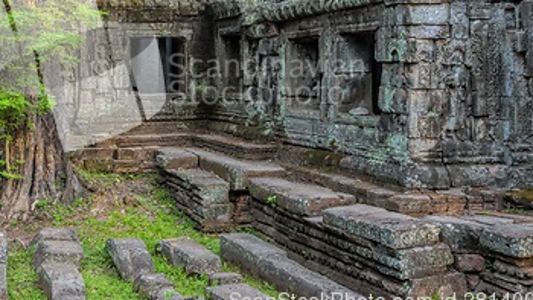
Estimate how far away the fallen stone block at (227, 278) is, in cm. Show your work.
Edges: (208, 280), (242, 276)
Real size ≈ 31.7 cm
Size in pixels = sqrt((242 - 208)^2 + (280 - 276)^2) = 34 px
Focal length ≈ 680 px
Distance from the camera = focal length * real size / size in pixels = 680 * 31.7 / 34 = 634.0 cm
